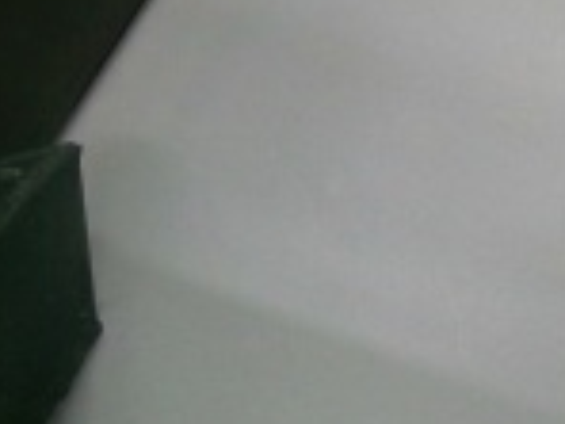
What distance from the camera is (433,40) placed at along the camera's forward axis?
145 mm

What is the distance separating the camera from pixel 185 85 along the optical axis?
0.148 metres

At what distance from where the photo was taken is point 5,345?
82 mm

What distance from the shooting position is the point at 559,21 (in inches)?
5.64

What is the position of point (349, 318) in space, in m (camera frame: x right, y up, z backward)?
(0.011, -0.016, -0.128)

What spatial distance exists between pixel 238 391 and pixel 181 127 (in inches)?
1.83

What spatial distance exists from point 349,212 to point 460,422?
37 mm

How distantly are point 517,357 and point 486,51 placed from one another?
54 millimetres

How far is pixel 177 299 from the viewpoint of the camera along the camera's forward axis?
0.436 ft

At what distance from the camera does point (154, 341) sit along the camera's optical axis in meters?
0.131

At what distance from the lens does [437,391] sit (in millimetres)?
122

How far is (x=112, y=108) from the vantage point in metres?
0.149

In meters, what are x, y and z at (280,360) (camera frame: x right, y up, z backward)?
(0.000, -0.022, -0.127)

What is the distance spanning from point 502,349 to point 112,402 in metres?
0.058

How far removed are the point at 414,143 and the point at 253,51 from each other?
3.4cm

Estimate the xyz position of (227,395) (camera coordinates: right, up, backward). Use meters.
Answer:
(-0.008, -0.027, -0.126)

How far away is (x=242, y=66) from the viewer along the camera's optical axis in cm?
14.8
